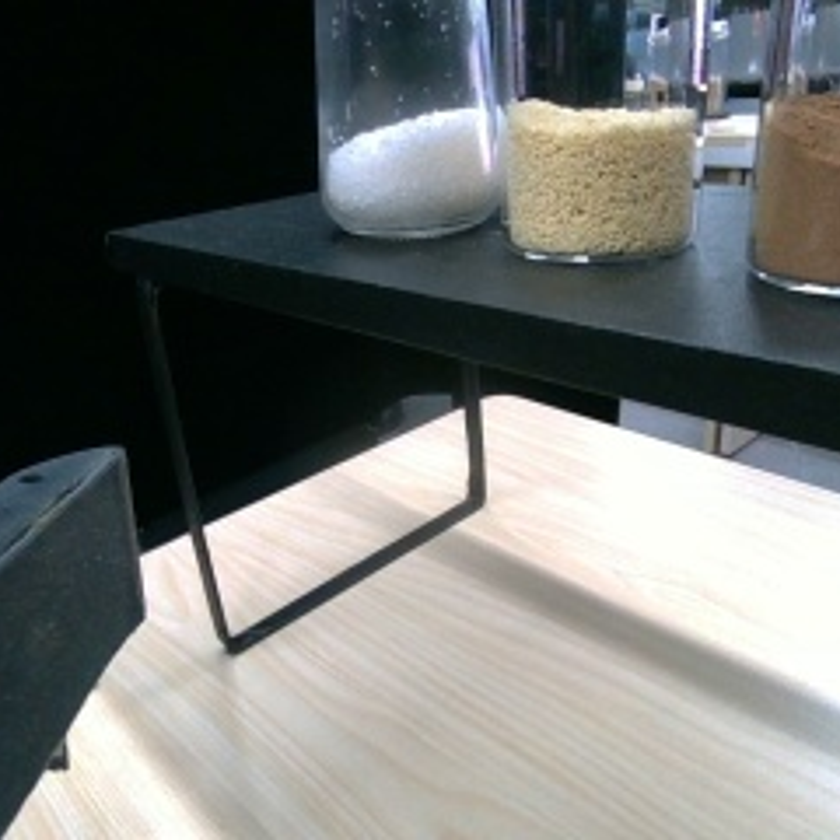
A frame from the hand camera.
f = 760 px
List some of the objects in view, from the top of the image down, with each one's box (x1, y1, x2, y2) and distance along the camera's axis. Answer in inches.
1. glass jar of white granules: [315, 0, 500, 238]; 9.5 in
2. glass jar of white granules: [497, 0, 710, 262]; 7.9 in

